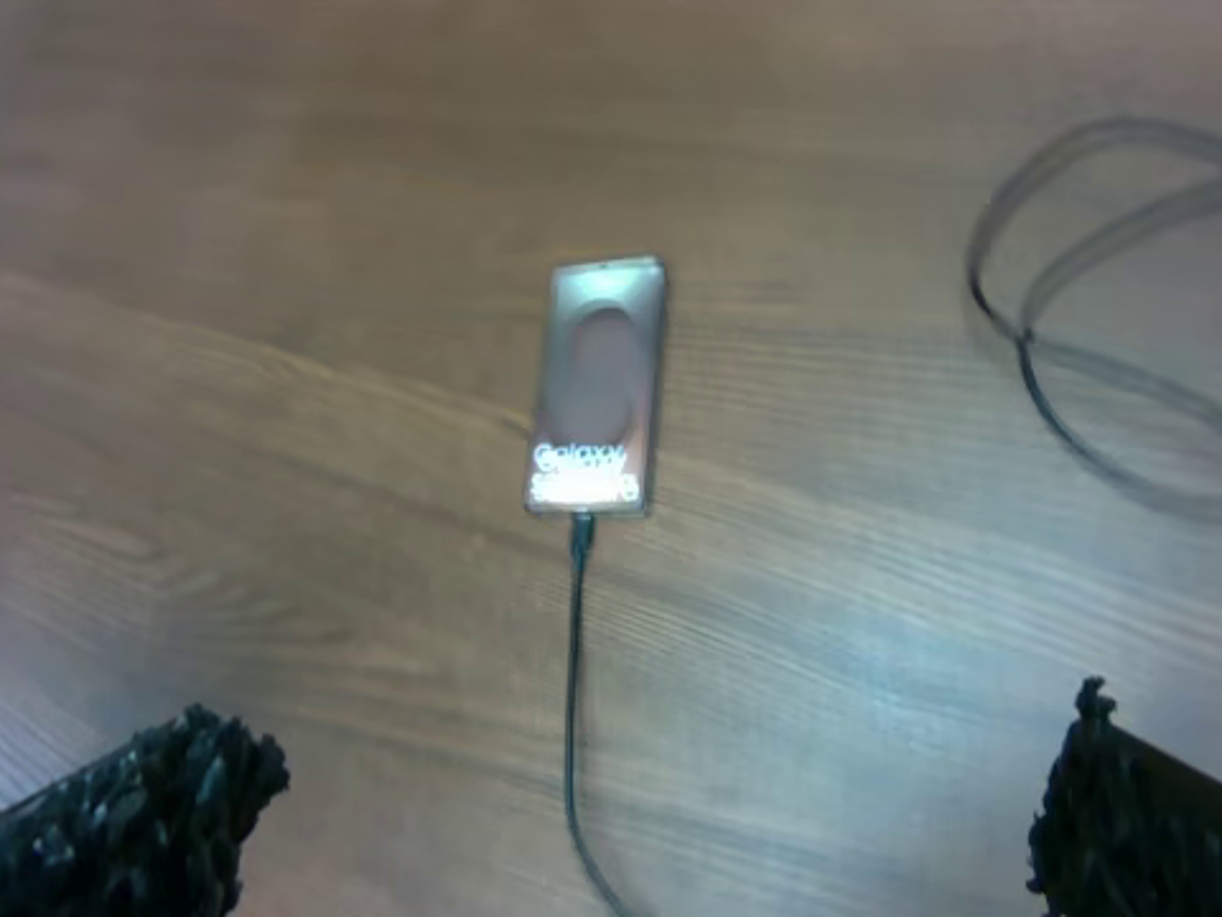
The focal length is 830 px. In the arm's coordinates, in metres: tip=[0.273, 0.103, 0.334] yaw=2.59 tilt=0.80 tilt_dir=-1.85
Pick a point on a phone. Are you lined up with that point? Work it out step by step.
Phone: at (594, 431)
Where the gripper would land, going straight down: (847, 745)
Error right in the picture ≈ -0.138 m
Error up in the picture ≈ 0.178 m
Picture right, in the arm's axes = (cos(yaw), sin(yaw)) = (cos(2.59), sin(2.59)) = (-0.852, 0.524)
Picture up, in the arm's axes = (-sin(yaw), cos(yaw)) = (-0.524, -0.852)
Move = error right * picture right + error up * picture up = -0.138 * (-0.852, 0.524) + 0.178 * (-0.524, -0.852) = (0.024, -0.224) m
Target = tip + move = (0.273, 0.103) + (0.024, -0.224) = (0.297, -0.121) m
Distance to move = sqrt(0.024^2 + (-0.224)^2) = 0.225 m
Lined up (within 0.02 m)? 0.225 >= 0.02, so no
